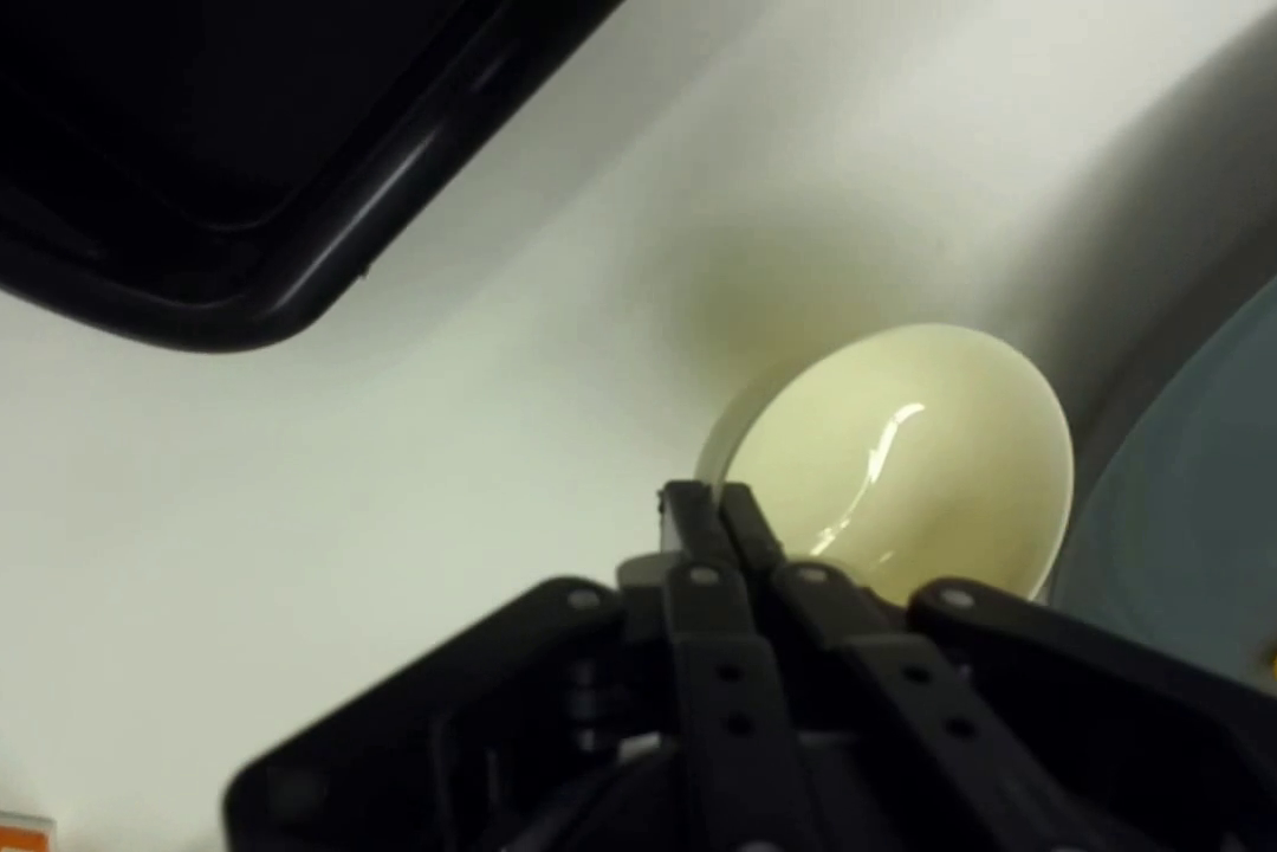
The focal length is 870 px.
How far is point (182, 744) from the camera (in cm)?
32.6
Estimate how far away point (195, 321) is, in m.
0.18
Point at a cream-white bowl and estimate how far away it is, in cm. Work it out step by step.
Position in the image: (903, 459)
Edges: (774, 395), (1066, 523)
Size in the image = √((1066 − 774)² + (523 − 395)²) = 319 px
Physical size ≈ 6.6 cm
Depth = focal length × physical size ÷ size in the image = 870 × 6.6 ÷ 319 = 18.0 cm
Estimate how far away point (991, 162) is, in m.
0.18
